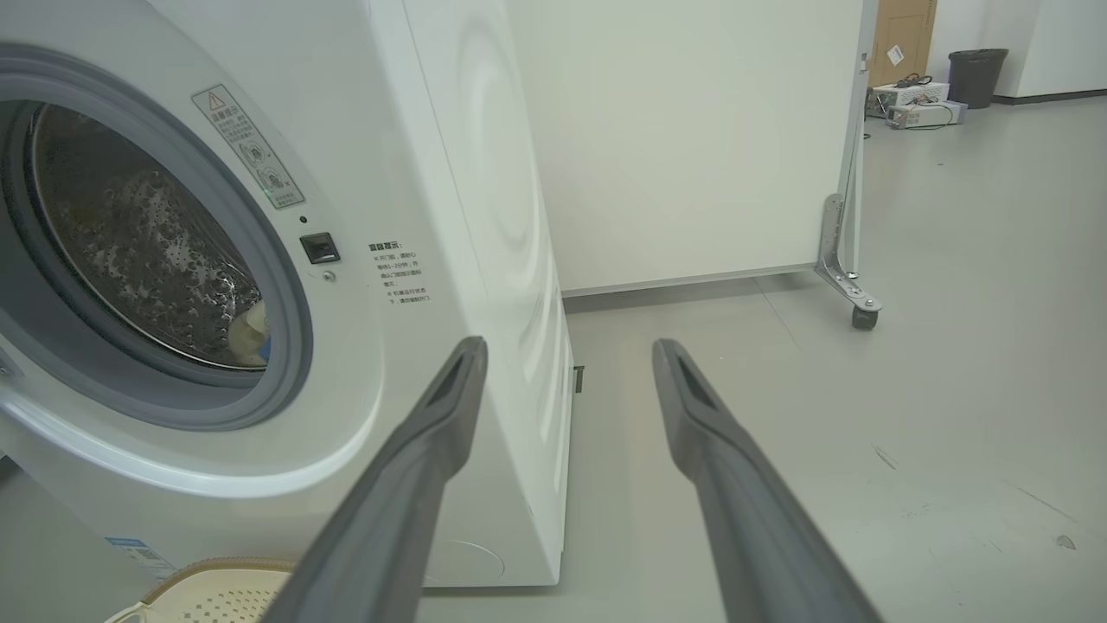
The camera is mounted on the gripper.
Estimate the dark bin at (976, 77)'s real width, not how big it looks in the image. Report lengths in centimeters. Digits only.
25.5
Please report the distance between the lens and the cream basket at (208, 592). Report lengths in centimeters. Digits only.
47.2
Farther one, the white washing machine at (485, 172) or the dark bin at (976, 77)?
dark bin
